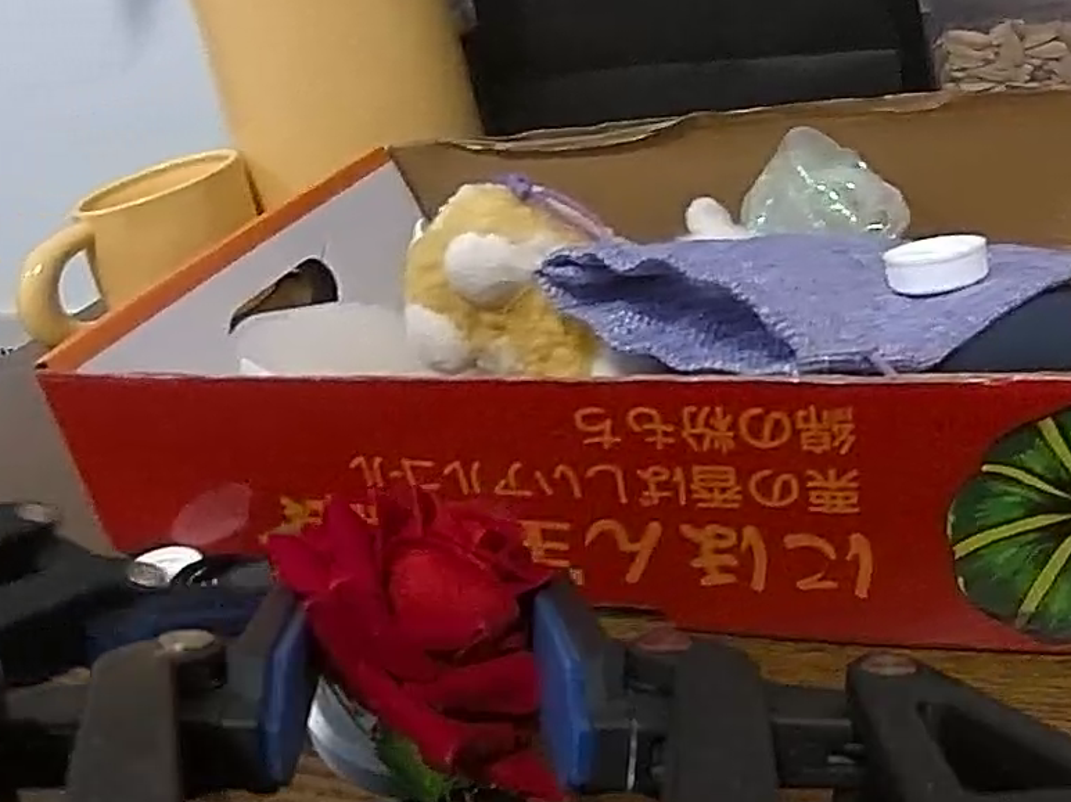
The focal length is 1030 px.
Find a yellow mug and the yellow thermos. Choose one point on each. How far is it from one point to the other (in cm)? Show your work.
Yellow mug: at (147, 243), depth ≈ 50.7 cm
Yellow thermos: at (313, 7), depth ≈ 50.1 cm
Offset across the image ≈ 14.6 cm
Depth offset = 50.7 - 50.1 = 0.6 cm
Total distance = √(offset across the image² + depth offset²) = √(14.6² + 0.6²) = 14.6 cm
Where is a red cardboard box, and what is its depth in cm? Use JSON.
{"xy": [701, 464], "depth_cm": 20.6}
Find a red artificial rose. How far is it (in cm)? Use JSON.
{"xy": [424, 603], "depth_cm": 12.8}
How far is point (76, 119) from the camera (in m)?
1.042
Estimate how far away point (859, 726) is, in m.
0.082
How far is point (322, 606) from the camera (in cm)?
12.3
